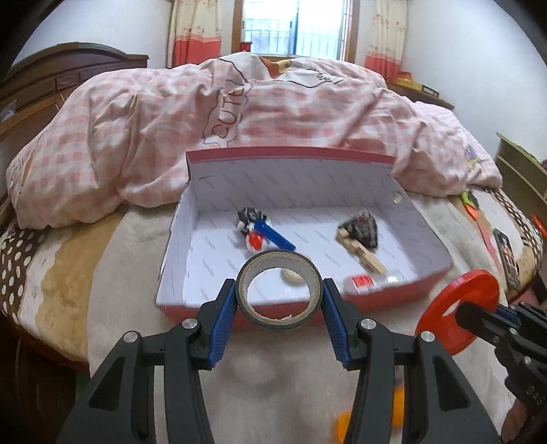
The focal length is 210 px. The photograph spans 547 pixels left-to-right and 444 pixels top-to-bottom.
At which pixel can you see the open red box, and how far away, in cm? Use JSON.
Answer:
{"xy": [403, 290], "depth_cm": 15.9}

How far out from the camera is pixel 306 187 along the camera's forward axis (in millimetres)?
270

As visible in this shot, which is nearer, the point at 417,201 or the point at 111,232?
the point at 111,232

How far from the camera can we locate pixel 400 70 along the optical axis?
6.266ft

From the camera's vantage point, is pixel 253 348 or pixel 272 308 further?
pixel 253 348

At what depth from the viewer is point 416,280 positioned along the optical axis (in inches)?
5.97

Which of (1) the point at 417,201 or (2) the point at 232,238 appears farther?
(1) the point at 417,201

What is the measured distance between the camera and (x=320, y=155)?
239 millimetres

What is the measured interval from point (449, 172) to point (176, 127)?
0.513 m

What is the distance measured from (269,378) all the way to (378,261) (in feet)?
0.543

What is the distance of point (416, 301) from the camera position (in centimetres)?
19.0

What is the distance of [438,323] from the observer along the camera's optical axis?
84 millimetres

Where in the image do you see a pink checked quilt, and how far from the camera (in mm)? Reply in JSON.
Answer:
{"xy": [137, 137], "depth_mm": 237}

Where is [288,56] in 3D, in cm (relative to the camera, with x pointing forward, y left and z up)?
(208.0, -14.1, 228.9)

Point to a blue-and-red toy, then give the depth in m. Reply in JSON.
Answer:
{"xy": [262, 232], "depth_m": 0.218}

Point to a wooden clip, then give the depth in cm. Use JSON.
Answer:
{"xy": [372, 262], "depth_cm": 21.3}

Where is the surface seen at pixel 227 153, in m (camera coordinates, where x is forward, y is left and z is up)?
(0.219, 0.056, 0.084)

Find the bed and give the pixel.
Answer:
(68, 266)

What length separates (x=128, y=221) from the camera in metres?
0.251

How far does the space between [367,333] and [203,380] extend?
140 mm

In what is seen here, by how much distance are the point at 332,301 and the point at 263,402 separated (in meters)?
0.112

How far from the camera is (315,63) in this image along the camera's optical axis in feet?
1.544
